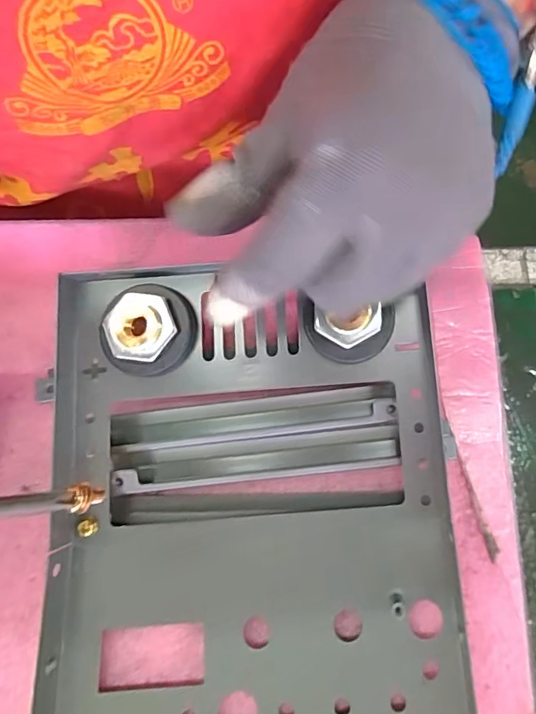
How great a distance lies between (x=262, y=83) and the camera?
18.5 cm

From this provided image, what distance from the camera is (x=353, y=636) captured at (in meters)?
0.201

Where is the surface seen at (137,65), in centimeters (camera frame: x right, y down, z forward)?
(-4.6, -10.6, 17.2)

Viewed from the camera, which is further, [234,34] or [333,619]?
[333,619]

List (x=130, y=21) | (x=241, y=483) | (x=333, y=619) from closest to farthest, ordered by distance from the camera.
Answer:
1. (x=130, y=21)
2. (x=333, y=619)
3. (x=241, y=483)

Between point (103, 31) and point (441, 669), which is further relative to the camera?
point (441, 669)

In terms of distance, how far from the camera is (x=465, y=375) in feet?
0.723

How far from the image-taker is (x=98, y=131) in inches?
7.63

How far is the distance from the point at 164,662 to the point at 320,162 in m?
0.199

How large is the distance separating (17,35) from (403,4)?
0.125 metres

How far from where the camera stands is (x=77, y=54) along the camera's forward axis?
0.167 meters

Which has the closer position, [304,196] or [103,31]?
[304,196]

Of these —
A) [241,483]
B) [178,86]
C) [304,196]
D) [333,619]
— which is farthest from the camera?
[241,483]

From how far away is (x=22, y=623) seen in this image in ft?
0.764

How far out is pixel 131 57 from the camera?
0.553ft

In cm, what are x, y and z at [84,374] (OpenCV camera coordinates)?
(-7.4, 0.4, 22.6)

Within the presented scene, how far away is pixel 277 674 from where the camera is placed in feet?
0.669

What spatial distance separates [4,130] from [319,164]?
5.28 inches

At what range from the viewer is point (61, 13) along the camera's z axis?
0.510 feet

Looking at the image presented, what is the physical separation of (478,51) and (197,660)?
0.246m

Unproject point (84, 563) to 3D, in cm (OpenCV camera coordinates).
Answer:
(-6.9, 7.7, 22.4)

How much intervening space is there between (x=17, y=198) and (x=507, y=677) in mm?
295
